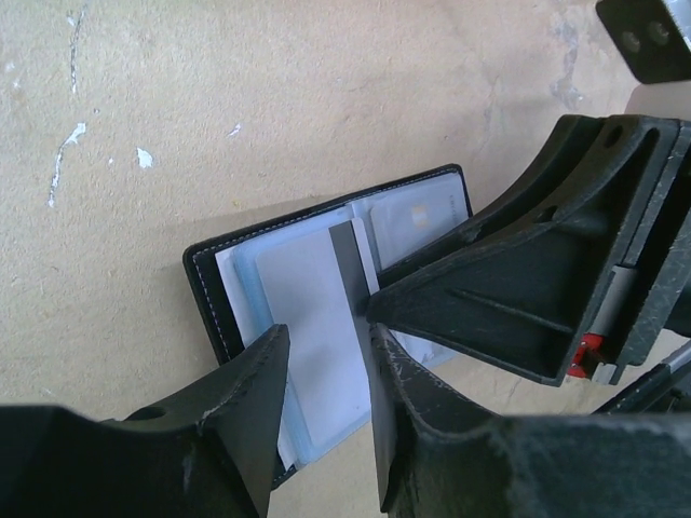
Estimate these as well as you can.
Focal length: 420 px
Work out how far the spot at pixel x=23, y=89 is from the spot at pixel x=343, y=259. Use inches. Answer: 4.9 in.
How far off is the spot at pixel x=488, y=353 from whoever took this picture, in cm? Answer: 17.1 cm.
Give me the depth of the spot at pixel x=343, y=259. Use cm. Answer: 18.1 cm.
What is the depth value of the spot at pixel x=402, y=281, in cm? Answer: 17.5 cm.
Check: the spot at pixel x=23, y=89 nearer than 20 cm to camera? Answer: Yes.
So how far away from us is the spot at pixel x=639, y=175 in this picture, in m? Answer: 0.136 m.
